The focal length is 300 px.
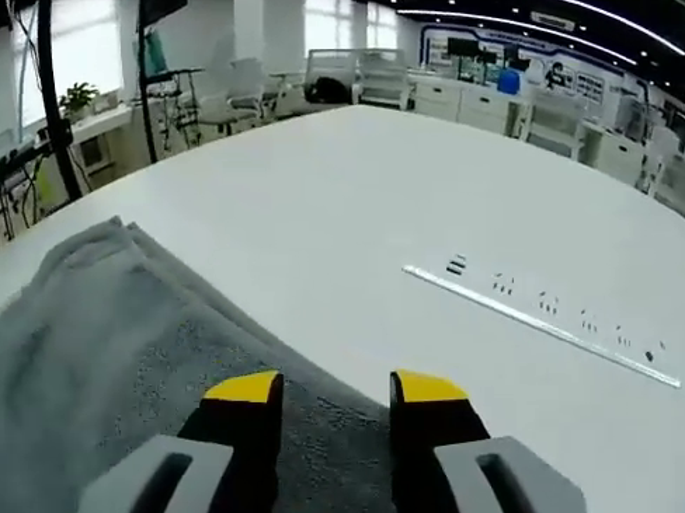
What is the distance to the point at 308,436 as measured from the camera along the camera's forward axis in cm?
12.2

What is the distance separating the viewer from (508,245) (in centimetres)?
25.3

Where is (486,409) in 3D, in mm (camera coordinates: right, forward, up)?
(78, 132, -84)

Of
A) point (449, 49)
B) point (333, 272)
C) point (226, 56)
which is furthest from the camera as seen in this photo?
point (449, 49)

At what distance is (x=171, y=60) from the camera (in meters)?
3.117

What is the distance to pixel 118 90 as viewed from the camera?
2821mm

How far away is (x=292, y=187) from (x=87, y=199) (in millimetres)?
331

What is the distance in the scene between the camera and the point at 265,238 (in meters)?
0.253

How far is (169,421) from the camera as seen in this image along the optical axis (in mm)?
118

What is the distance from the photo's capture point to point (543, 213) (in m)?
0.310

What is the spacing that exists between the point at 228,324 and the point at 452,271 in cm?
16.9

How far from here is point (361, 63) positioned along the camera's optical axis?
7.361 ft

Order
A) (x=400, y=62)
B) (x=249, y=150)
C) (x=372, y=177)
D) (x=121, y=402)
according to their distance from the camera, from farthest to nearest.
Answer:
1. (x=400, y=62)
2. (x=249, y=150)
3. (x=372, y=177)
4. (x=121, y=402)

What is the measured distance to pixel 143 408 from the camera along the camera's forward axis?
0.121 meters

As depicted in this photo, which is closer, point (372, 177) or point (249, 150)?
point (372, 177)

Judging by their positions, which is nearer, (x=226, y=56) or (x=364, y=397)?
(x=364, y=397)

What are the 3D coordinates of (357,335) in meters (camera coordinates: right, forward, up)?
(0.009, 0.175, -0.048)

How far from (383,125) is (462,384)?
582 mm

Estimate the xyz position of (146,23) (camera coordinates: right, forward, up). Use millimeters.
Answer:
(-1059, 972, 1272)

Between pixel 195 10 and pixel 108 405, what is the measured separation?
204.16 inches

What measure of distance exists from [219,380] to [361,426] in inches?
3.11

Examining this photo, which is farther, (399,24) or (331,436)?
(399,24)

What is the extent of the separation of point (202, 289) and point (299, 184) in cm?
18.7
